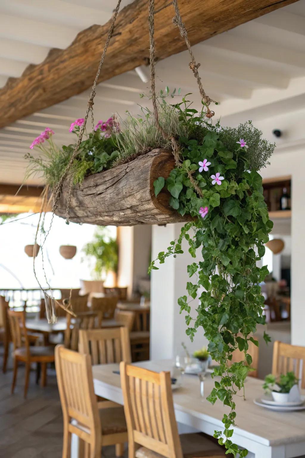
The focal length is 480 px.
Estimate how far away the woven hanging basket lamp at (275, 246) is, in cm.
598.4
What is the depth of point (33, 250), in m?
4.50
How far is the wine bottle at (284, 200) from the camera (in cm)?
563.7
